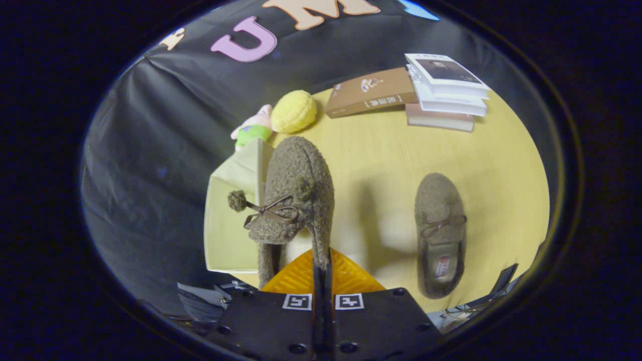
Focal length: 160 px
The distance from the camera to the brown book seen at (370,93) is 36.8 cm.
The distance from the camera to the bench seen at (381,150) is 35.8 cm.
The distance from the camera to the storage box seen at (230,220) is 35.6 cm.
